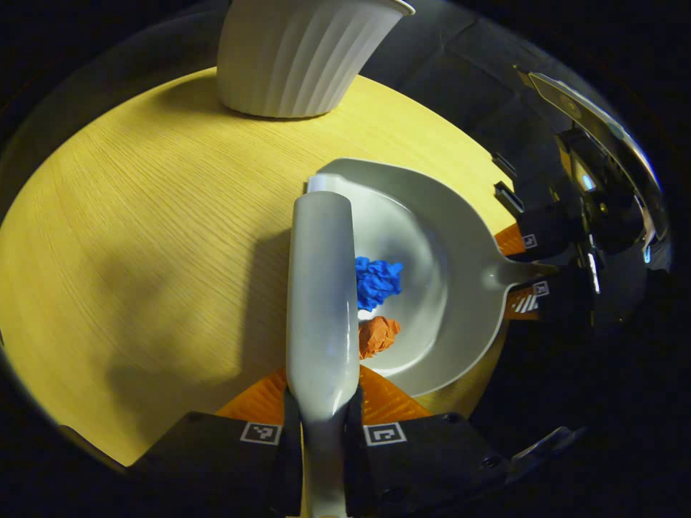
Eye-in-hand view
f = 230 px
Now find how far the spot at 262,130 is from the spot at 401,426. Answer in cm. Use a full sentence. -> The vector from the spot at 401,426 to the spot at 262,130 has a length of 30.7 centimeters.
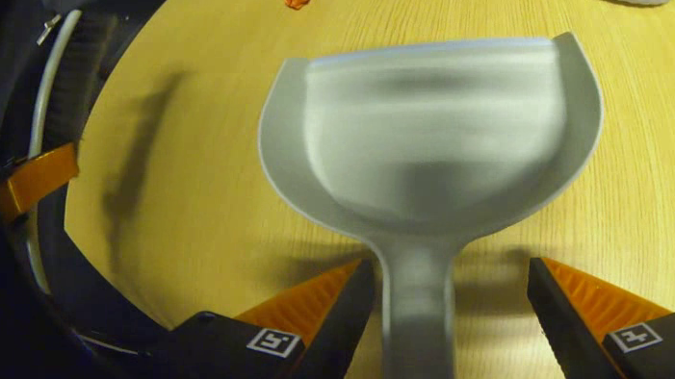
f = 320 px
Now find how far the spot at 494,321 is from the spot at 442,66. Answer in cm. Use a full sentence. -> The vector from the spot at 442,66 to the spot at 494,321 has a length of 17.4 centimeters.
